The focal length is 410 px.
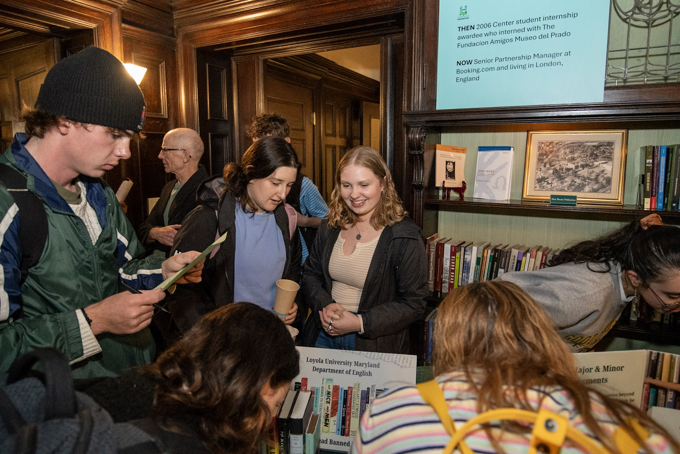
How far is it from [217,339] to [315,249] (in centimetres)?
119

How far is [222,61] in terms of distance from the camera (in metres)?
3.18

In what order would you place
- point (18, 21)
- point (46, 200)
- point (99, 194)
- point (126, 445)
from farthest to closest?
point (18, 21)
point (99, 194)
point (46, 200)
point (126, 445)

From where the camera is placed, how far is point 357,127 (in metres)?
4.84

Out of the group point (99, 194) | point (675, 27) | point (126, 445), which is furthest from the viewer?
point (675, 27)

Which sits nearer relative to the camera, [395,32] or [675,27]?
[675,27]

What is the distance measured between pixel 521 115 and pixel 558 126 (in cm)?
39

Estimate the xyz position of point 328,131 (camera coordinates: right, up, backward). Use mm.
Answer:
(-119, 1018, -4344)

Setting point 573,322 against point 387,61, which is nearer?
point 573,322

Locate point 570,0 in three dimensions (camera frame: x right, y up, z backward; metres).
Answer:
(1.03, 1.02, -1.82)

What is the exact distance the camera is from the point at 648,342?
2096mm

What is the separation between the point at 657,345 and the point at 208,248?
7.51ft

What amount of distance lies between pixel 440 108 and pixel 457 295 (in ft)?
4.72

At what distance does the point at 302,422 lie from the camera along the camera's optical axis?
116cm

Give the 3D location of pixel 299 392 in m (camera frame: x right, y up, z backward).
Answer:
(-0.12, -0.51, -1.25)

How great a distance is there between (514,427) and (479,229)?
1.93 metres

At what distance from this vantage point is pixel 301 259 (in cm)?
224

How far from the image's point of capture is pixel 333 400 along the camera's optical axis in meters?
1.31

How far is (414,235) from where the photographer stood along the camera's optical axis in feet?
5.95

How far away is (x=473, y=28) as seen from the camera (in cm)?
201

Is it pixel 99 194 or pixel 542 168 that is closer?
pixel 99 194

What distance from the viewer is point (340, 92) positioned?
442cm

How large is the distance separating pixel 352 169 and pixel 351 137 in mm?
3095
